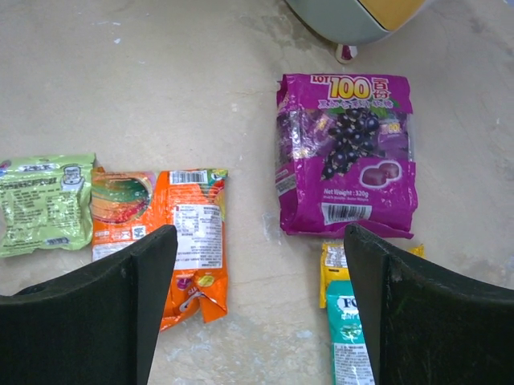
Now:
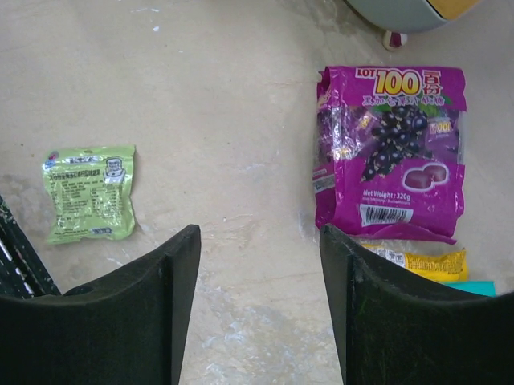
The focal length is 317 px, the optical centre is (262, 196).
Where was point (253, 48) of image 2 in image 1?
[214, 60]
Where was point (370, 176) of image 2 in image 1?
[330, 175]
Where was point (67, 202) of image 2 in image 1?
[19, 212]
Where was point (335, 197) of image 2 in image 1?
[297, 196]
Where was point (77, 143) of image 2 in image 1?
[32, 151]
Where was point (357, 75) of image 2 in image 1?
[313, 81]
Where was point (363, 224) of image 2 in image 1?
[326, 223]
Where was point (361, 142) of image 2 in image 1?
[319, 142]
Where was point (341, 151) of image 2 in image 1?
[301, 151]
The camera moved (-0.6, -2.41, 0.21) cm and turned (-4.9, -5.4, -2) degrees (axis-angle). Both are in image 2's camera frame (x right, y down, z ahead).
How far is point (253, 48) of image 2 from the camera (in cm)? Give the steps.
In image 1: (214, 60)
Lens distortion: small
Without the rotation = (214, 60) rotated by (4.9, 5.4, 2) degrees = (248, 27)
Disparity in y = 27 − 48 = -21 px
Pixels from centre = 27 − 196 = -169 px
Depth = (focal length × move down − pixels from centre × move ahead) / disparity = (317 × (-2.41) − (-169) × 0.21) / (-21) = (-763.97 − (-35.49)) / (-21) = -728.48 / (-21) = 34.7 cm
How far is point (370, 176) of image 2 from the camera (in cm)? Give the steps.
In image 1: (330, 175)
Lens distortion: small
Without the rotation = (330, 175) rotated by (4.9, 5.4, 2) degrees = (364, 150)
Disparity in y = 150 − 176 = -26 px
Pixels from centre = 150 − 196 = -46 px
Depth = (focal length × move down − pixels from centre × move ahead) / disparity = (317 × (-2.41) − (-46) × 0.21) / (-26) = (-763.97 − (-9.66)) / (-26) = -754.31 / (-26) = 29.0 cm
